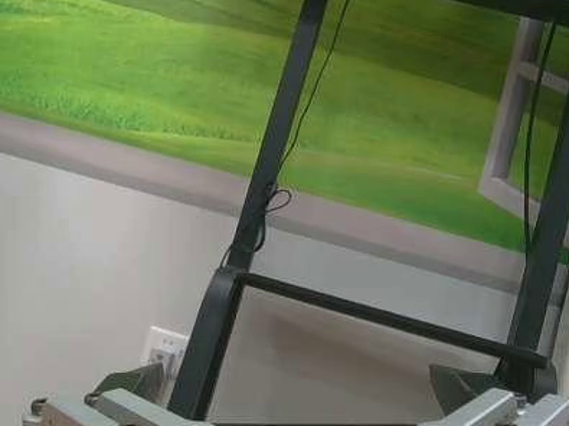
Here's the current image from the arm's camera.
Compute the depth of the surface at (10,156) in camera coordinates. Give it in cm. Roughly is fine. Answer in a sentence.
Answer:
It's about 117cm away.
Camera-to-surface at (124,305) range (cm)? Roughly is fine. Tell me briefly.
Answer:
Roughly 113cm from the viewpoint.
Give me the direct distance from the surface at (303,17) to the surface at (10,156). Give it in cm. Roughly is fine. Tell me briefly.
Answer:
Just about 66cm.
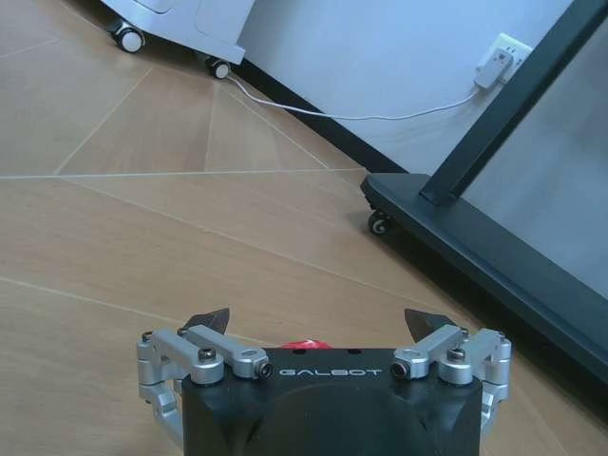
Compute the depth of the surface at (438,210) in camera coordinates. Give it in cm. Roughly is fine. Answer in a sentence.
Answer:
It's about 65cm away.
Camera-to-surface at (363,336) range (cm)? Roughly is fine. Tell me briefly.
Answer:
Roughly 39cm from the viewpoint.
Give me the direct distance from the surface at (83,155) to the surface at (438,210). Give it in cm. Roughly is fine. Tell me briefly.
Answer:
Just about 54cm.
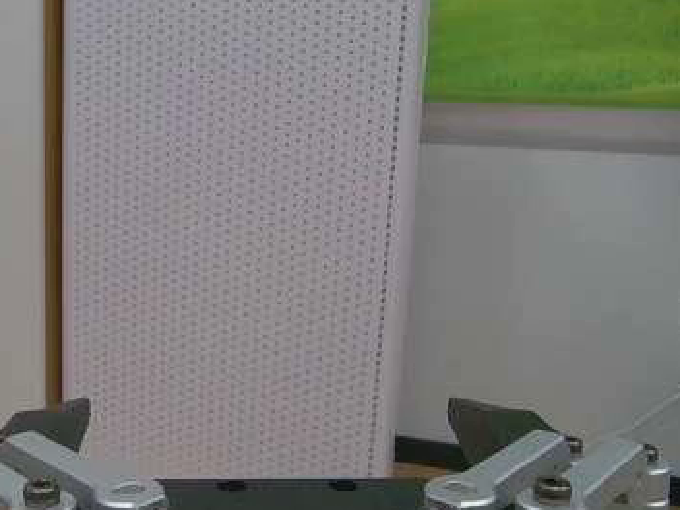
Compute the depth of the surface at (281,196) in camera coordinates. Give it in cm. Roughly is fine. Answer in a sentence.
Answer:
It's about 115cm away.
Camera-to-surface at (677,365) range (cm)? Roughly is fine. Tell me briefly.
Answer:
Roughly 160cm from the viewpoint.
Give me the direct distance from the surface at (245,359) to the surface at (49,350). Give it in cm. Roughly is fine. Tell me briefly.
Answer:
Just about 34cm.
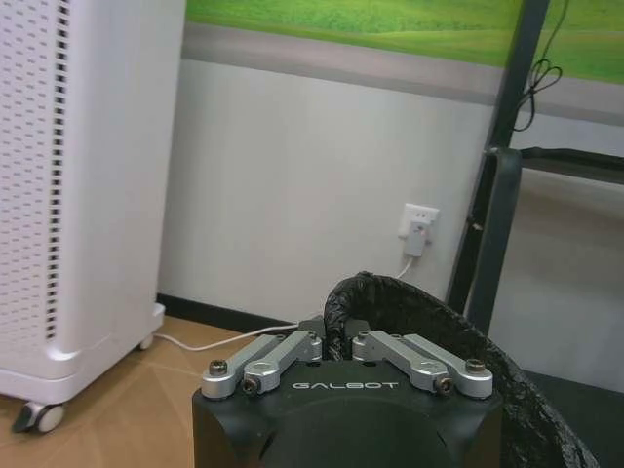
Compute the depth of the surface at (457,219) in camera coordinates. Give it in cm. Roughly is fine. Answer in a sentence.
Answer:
It's about 95cm away.
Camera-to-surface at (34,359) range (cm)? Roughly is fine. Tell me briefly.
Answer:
Roughly 59cm from the viewpoint.
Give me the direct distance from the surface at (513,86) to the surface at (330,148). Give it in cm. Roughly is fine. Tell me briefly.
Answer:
Just about 41cm.
